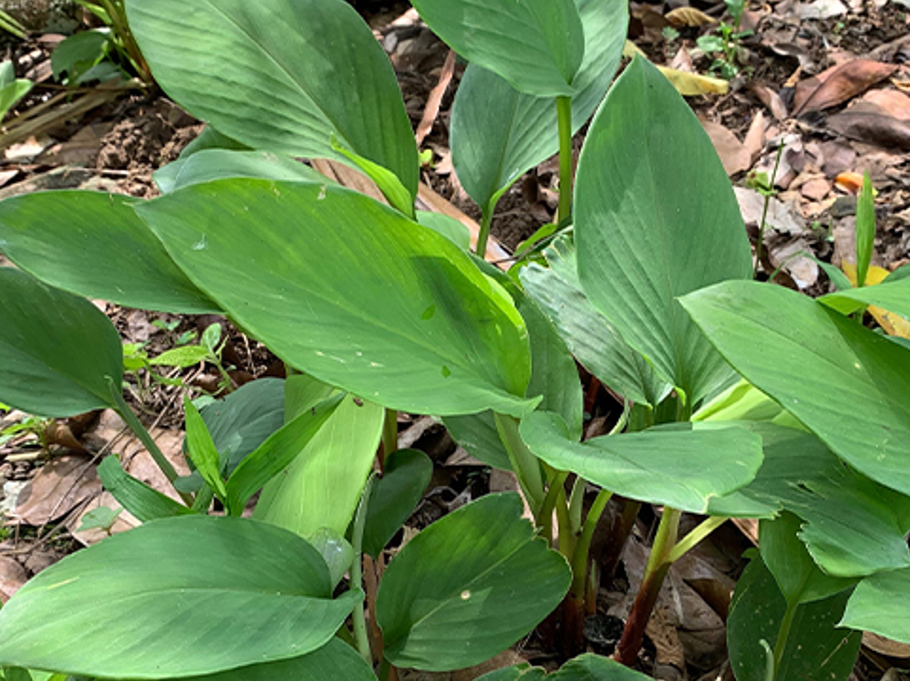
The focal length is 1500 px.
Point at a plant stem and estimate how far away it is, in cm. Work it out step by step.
Pixel: (564, 159)
Endpoints: (564, 97), (564, 224)
Size in pixels = 224 − 97 = 127 px
Physical size ≈ 8.0 cm
Depth = focal length × physical size / size in pixels = 1500 × 8.0 / 127 = 94.5 cm
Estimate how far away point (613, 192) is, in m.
0.775
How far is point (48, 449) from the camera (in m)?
1.136
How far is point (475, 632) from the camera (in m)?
0.780
